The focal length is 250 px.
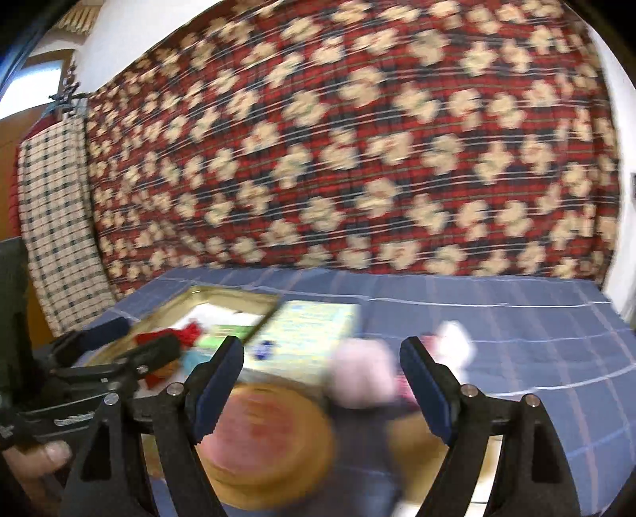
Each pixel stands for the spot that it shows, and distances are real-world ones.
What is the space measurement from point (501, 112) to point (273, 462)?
0.57 m

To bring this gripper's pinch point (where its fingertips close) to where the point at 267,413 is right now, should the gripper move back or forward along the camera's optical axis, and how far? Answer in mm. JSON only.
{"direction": "forward", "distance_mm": 33}

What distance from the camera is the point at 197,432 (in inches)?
2.36

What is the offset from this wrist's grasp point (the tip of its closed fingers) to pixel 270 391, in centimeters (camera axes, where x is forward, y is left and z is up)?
(5.3, 4.3, -6.0)

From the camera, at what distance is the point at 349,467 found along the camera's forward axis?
0.15m

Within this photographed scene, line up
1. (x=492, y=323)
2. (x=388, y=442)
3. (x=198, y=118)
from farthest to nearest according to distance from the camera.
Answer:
(x=198, y=118) → (x=492, y=323) → (x=388, y=442)

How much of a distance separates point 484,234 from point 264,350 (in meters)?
0.43

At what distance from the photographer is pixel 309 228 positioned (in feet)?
1.58

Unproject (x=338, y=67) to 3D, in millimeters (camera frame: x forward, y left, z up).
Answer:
(310, -30, 359)

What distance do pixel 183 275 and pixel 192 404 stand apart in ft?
2.07

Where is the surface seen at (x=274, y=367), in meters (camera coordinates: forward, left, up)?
(0.211, 0.043, -0.086)

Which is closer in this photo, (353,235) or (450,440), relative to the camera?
(450,440)

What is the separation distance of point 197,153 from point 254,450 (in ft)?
1.85

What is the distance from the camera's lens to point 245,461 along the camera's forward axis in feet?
0.40

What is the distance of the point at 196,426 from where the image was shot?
0.200 feet

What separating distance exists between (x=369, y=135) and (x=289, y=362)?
37.1cm

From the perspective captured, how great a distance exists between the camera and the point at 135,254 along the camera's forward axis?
723 mm

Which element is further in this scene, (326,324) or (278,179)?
(278,179)

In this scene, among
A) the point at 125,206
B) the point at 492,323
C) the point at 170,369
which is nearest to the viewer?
the point at 170,369

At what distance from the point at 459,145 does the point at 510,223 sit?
0.585 feet

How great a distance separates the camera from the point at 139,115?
1.499 feet

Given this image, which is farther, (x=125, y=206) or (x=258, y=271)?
(x=125, y=206)

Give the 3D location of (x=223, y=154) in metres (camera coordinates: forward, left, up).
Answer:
(0.443, 0.204, 0.250)

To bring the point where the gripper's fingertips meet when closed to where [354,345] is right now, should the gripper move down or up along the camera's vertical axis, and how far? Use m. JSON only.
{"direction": "down", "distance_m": 0.028}

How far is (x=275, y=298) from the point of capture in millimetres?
337

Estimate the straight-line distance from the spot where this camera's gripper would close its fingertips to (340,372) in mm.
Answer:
88

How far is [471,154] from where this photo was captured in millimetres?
335
